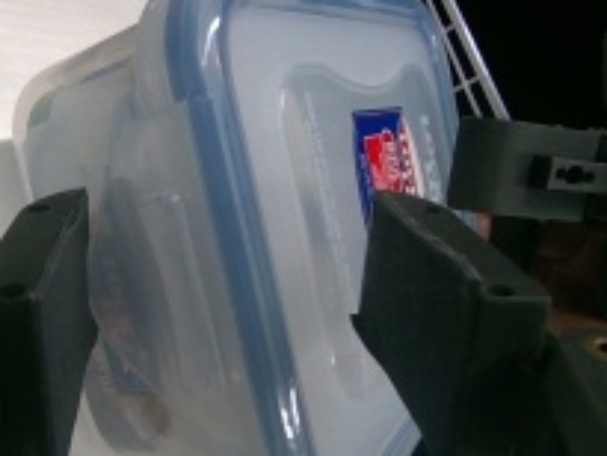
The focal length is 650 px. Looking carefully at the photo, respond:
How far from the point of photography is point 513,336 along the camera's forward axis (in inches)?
3.15

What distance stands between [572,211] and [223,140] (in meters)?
0.119

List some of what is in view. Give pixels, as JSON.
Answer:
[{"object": "container", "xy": [256, 241]}]

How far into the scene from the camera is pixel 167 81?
0.102 metres

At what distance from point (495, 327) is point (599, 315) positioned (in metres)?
0.169

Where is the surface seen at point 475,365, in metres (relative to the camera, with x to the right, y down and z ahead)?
(0.020, 0.017, 0.082)

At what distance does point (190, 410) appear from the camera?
121 mm

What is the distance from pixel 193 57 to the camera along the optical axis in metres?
0.101

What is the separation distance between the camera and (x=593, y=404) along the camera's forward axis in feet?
0.218

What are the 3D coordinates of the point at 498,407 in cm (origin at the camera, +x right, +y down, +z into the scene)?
(2.4, 2.3, 8.6)

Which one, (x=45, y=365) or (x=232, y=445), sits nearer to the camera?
(x=45, y=365)

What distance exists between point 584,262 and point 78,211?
192mm

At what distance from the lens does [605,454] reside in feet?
0.203

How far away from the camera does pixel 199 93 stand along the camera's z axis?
0.101 meters

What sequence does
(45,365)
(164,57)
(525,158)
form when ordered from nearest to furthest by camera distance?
(45,365)
(164,57)
(525,158)

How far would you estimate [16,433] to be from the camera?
0.076 meters

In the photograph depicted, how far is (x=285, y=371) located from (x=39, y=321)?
0.155 feet

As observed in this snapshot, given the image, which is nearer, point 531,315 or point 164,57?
point 531,315
